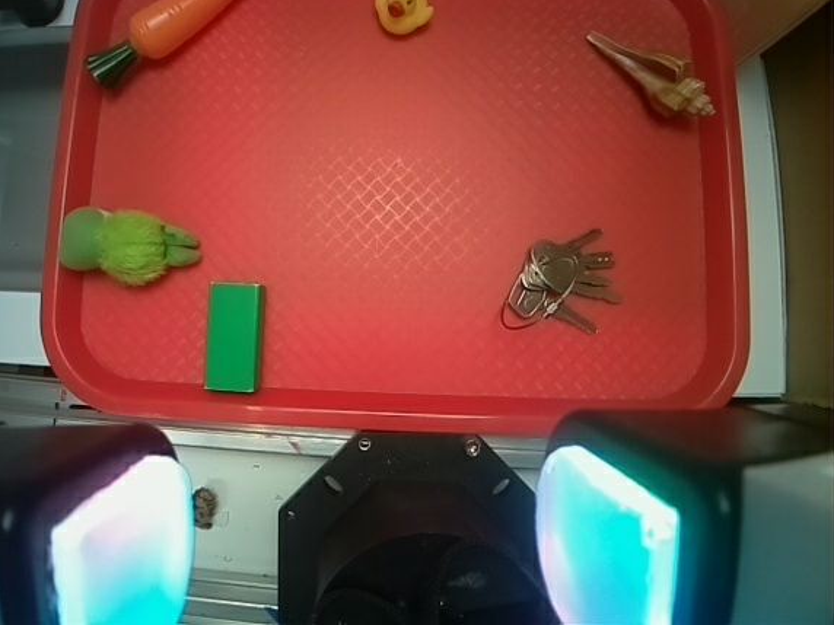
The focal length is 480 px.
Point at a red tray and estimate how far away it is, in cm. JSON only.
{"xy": [387, 383], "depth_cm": 28.5}
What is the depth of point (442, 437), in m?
0.266
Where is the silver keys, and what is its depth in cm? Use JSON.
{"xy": [563, 283], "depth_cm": 28.4}
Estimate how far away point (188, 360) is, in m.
0.287
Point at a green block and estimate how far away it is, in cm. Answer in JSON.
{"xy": [234, 337], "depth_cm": 27.6}
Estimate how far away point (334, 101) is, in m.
0.302
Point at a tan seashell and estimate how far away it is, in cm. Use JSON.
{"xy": [652, 76], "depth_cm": 28.8}
